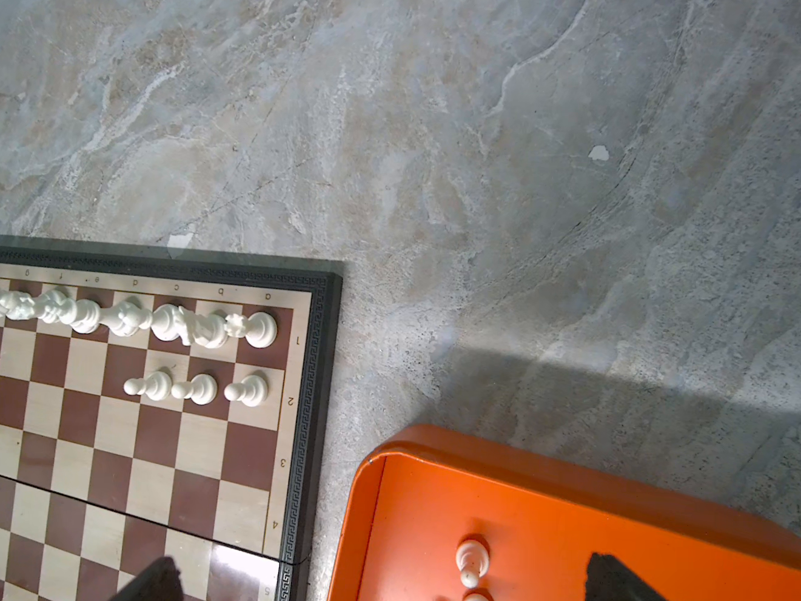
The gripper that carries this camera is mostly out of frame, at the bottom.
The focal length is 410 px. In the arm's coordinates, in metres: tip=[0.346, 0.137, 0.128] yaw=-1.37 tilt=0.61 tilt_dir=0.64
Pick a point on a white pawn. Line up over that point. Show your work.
White pawn: at (201, 390)
Going straight down, the gripper lands at: (441, 471)
Error right in the picture ~ -0.129 m
Error up in the picture ~ 0.038 m
Picture right, in the arm's axes = (cos(yaw), sin(yaw)) = (cos(-1.37), sin(-1.37)) = (0.199, -0.980)
Picture up, in the arm's axes = (-sin(yaw), cos(yaw)) = (0.980, 0.199)
Move = error right * picture right + error up * picture up = -0.129 * (0.199, -0.980) + 0.038 * (0.980, 0.199) = (0.012, 0.134) m
New position = tip + move = (0.346, 0.137) + (0.012, 0.134) = (0.358, 0.271) m
Length of the move = sqrt(0.012**2 + 0.134**2) = 0.135 m
Lined up before moving (within 0.02 m)? 0.135 >= 0.02, so no
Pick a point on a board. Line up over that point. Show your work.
Board: at (67, 458)
Going straight down, the gripper lands at: (441, 471)
Error right in the picture ~ -0.237 m
Error up in the picture ~ -0.004 m
Picture right, in the arm's axes = (cos(yaw), sin(yaw)) = (cos(-1.37), sin(-1.37)) = (0.199, -0.980)
Picture up, in the arm's axes = (-sin(yaw), cos(yaw)) = (0.980, 0.199)
Move = error right * picture right + error up * picture up = -0.237 * (0.199, -0.980) + (-0.004) * (0.980, 0.199) = (-0.051, 0.231) m
New position = tip + move = (0.346, 0.137) + (-0.051, 0.231) = (0.295, 0.368) m
Length of the move = sqrt((-0.051)**2 + 0.231**2) = 0.237 m
Lined up before moving (within 0.02 m)? 0.237 >= 0.02, so no
